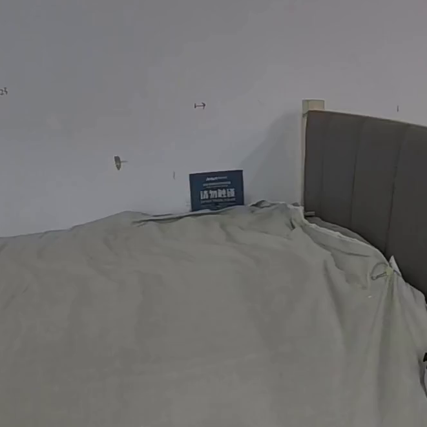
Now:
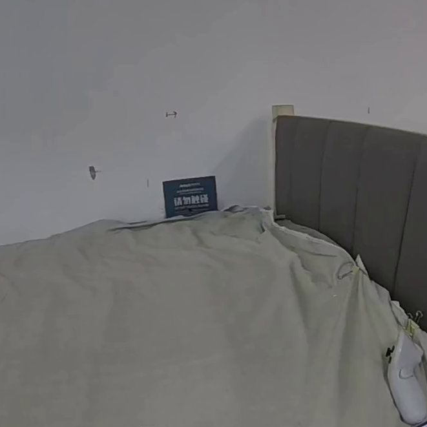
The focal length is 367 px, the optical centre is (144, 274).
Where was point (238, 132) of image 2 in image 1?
[266, 126]
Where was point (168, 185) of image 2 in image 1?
[194, 178]
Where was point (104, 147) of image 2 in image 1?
[130, 138]
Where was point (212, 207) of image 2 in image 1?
[239, 201]
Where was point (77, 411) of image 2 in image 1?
[107, 410]
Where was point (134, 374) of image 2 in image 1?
[166, 373]
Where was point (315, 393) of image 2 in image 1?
[353, 398]
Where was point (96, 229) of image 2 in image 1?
[120, 221]
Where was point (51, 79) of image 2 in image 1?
[77, 66]
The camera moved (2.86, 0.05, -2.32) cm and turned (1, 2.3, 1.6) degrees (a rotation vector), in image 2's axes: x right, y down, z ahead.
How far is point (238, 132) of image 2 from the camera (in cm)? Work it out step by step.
In image 1: (266, 126)
Lens distortion: too large to triangulate
Depth ≈ 111.7 cm
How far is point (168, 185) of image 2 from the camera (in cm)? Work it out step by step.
In image 1: (194, 178)
Lens distortion: small
With the camera's turn undone = (194, 178) rotated by (-1, -2.3, -1.6) degrees = (176, 184)
Parallax in x = 176 − 168 = 8 px, too small to triangulate
Depth ≈ 117.9 cm
